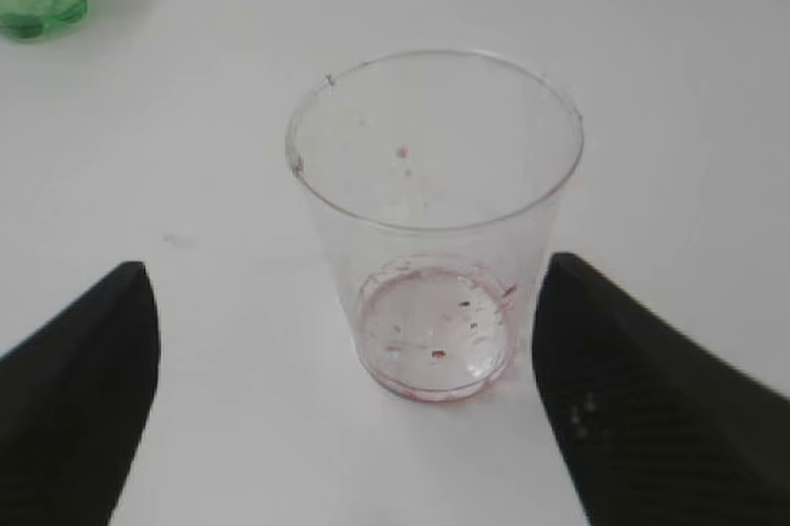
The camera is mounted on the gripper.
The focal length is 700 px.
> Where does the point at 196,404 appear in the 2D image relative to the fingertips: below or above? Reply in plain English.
In the 2D image, the point at 196,404 is below the fingertips.
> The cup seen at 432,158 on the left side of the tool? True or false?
false
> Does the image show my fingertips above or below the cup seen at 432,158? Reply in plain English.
The fingertips appear below the cup seen at 432,158 in the image.
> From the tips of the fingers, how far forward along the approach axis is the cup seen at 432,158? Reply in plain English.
About 10.8cm.
